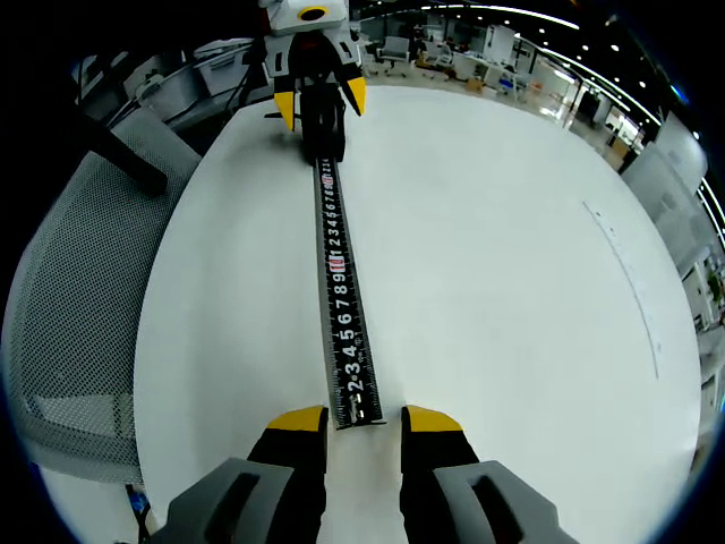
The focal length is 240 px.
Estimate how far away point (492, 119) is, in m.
0.34
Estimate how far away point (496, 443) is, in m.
0.12
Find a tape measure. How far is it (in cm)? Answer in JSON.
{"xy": [348, 359], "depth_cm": 13.7}
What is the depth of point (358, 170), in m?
0.23
